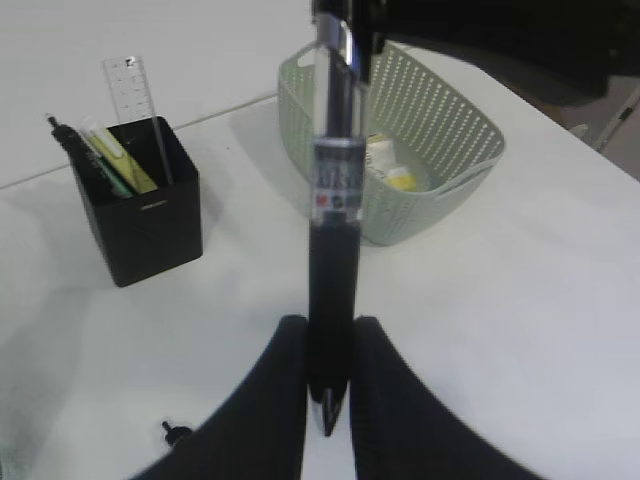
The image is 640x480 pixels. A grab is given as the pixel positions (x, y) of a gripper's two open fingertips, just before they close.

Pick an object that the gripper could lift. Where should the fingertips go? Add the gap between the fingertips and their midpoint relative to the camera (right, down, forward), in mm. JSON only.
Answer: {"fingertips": [[70, 187], [187, 148]], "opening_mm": 89, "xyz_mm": [-141, -43, 371]}

